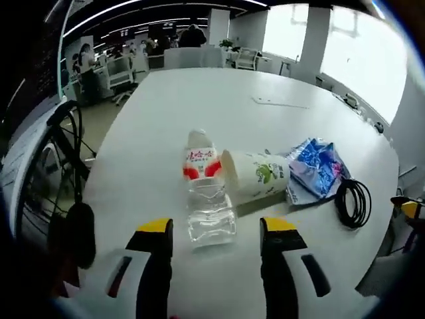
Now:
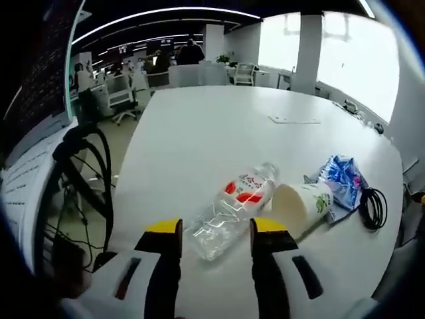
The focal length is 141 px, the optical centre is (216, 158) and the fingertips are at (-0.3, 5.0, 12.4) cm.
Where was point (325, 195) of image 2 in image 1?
[275, 165]
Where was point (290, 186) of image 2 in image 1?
[228, 150]
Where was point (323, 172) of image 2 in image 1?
[293, 152]
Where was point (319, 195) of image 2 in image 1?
[264, 164]
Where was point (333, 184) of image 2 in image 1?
[300, 164]
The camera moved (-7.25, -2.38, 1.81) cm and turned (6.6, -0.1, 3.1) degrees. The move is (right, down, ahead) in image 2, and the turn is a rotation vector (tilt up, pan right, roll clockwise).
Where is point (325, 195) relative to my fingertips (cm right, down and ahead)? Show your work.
Same point in image 1: (275, 165)
Lens distortion: too large to triangulate
Depth ≈ 14.3 cm
Right of the camera ≈ 14.8 cm
Down from the camera ≈ 5.0 cm
From the fingertips = (right, down, depth) - fingertips = (14.8, 5.0, 14.3) - (-0.3, 5.0, 12.4) = (15.1, 0.0, 1.9) cm
If I closed now, would that point be between the fingertips? no
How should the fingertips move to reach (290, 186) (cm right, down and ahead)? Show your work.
Same point in image 1: (228, 150)
Lens distortion: too large to triangulate
Depth ≈ 14.8 cm
Right of the camera ≈ 8.8 cm
Down from the camera ≈ 3.3 cm
From the fingertips = (right, down, depth) - fingertips = (8.8, 3.3, 14.8) - (-0.3, 5.0, 12.4) = (9.1, -1.7, 2.4) cm
If I closed now, would that point be between the fingertips? no
